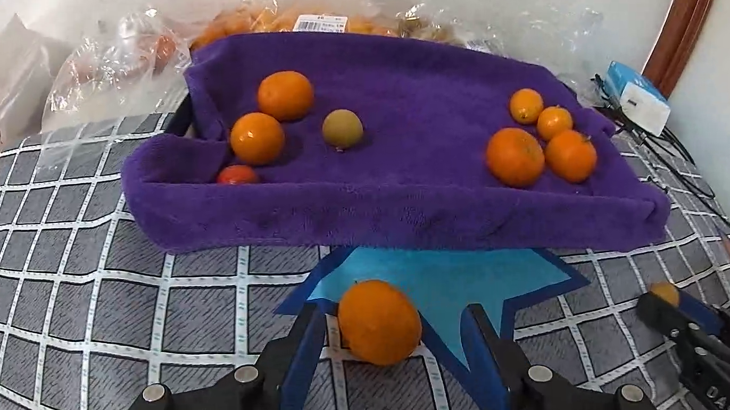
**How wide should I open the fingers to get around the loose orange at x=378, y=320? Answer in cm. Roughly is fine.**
about 4cm

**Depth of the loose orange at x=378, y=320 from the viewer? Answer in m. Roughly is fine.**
about 0.12m

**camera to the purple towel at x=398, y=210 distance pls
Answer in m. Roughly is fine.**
about 0.15m

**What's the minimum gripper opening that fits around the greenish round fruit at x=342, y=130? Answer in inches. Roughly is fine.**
about 1in

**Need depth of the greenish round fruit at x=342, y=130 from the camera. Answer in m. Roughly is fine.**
about 0.19m

